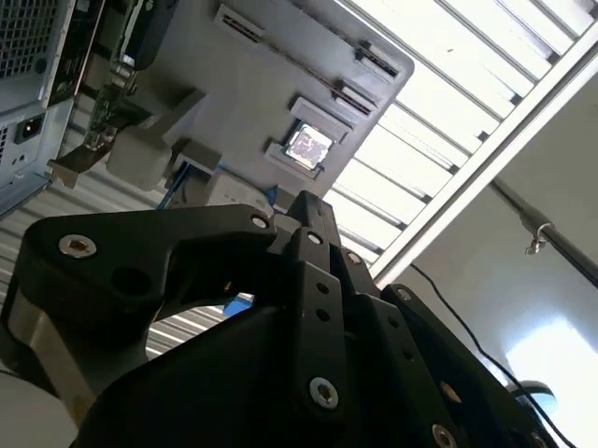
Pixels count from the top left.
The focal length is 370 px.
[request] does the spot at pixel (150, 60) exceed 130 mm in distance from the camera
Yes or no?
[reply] yes
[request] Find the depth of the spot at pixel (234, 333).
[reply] 76 mm
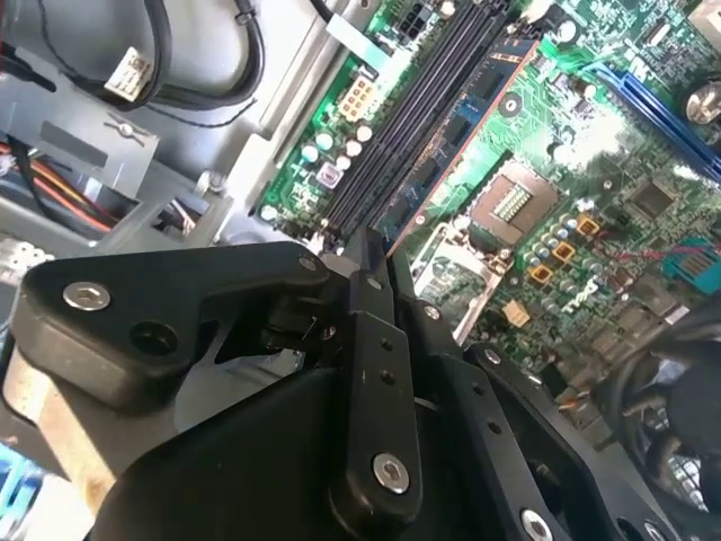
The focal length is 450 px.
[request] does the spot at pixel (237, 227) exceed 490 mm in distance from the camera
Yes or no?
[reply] no
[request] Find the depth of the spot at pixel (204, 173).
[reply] 230 mm
